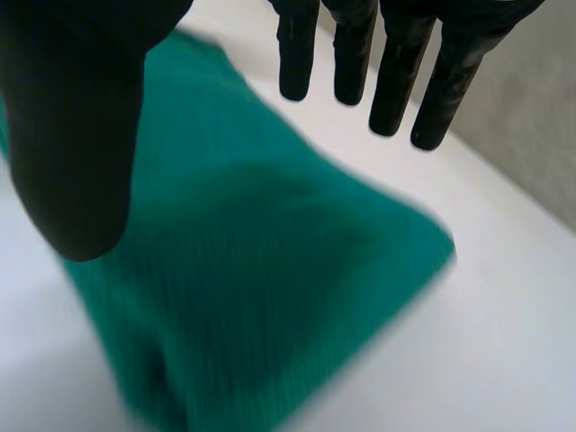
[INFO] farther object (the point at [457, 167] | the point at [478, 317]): The point at [457, 167].
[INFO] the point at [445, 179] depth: 43.6 centimeters.
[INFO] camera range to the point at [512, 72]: 55.0 centimeters.
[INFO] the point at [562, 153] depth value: 52.5 centimeters.
